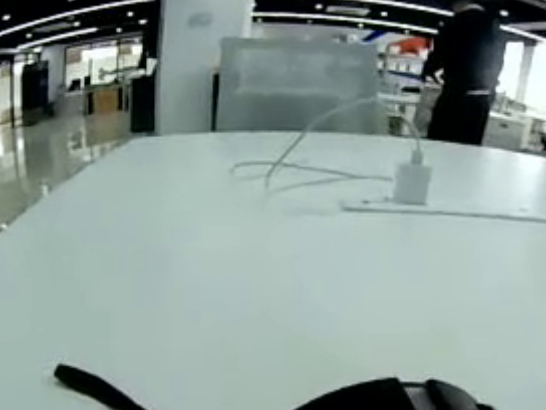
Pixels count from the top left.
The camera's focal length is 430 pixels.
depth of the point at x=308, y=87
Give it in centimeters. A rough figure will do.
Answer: 115 cm
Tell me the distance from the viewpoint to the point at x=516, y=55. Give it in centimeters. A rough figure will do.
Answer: 530 cm
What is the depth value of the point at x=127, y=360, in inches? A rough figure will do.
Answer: 10 in
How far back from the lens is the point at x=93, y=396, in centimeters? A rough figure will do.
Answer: 21 cm
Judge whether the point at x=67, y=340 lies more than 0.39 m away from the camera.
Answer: no
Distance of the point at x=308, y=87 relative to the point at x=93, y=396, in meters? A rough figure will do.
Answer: 1.05 m
